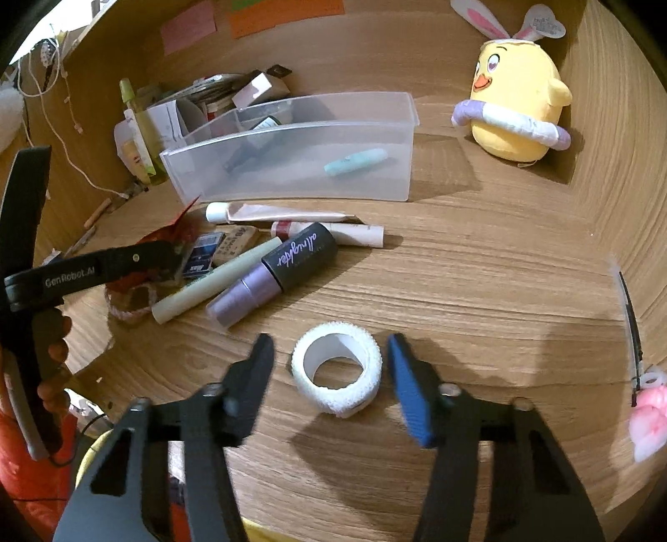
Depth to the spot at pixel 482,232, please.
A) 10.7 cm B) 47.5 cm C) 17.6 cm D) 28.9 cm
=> C)
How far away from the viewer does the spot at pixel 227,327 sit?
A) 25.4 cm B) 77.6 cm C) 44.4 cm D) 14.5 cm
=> D)
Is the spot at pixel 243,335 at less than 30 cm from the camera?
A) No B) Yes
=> B)
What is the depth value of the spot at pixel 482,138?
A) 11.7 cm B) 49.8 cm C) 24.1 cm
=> C)
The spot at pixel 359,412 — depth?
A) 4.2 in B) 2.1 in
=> A)
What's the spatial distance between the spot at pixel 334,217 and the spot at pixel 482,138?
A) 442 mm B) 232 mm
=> B)
